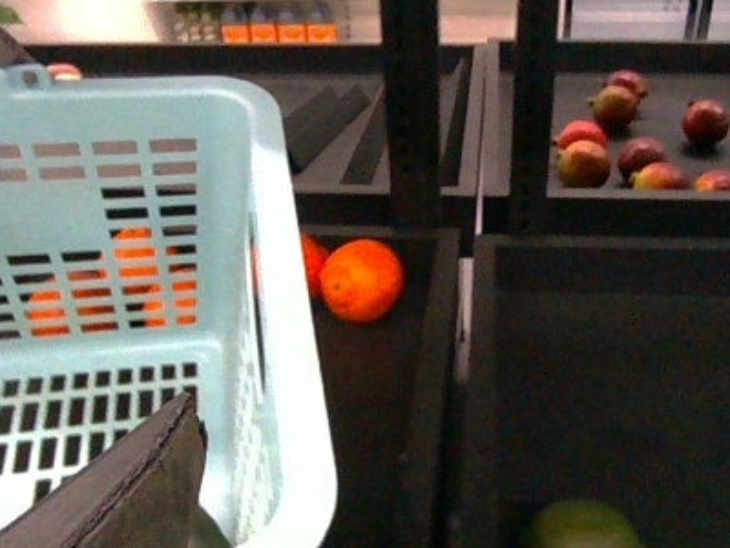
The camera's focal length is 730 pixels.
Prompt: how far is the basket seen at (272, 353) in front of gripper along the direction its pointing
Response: 0.138 m

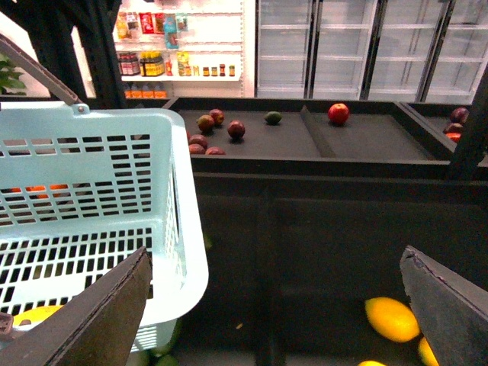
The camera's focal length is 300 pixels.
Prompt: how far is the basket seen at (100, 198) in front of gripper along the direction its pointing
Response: 0.305 m

